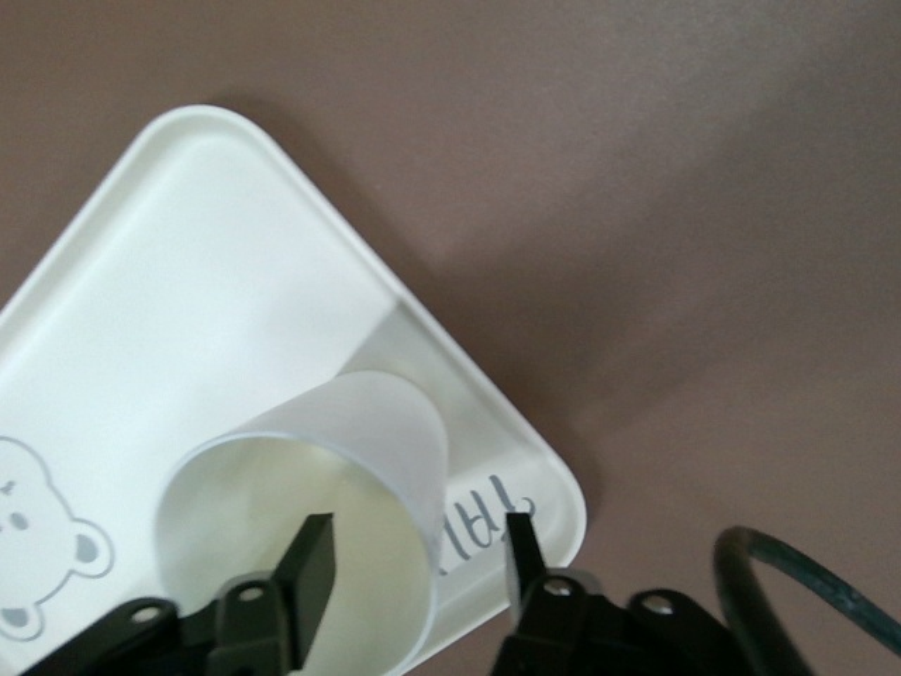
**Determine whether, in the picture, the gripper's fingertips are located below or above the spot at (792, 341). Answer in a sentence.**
In the picture, the gripper's fingertips are below the spot at (792, 341).

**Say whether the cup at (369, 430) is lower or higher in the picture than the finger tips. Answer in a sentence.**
The cup at (369, 430) is higher in the picture.

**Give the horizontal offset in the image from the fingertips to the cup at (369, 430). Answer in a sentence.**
My estimate is 1.3 cm left.

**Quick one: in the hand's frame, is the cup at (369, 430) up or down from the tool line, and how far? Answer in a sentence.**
Go 3.5 cm up.

